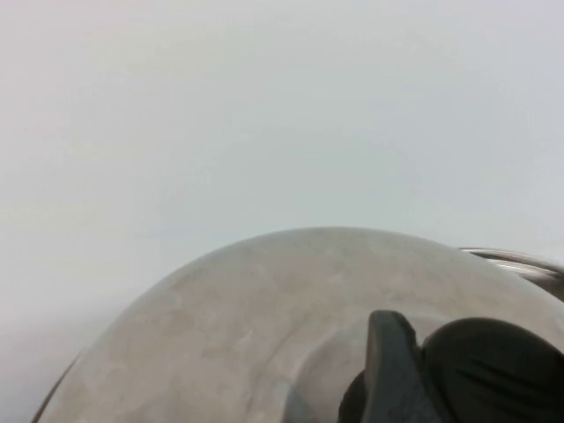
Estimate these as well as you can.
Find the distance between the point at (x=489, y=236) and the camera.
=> Maybe 48.2 cm.
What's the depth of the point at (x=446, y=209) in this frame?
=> Around 45.0 cm.
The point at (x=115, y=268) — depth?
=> Roughly 37.4 cm.
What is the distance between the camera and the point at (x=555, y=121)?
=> Around 44.2 cm.
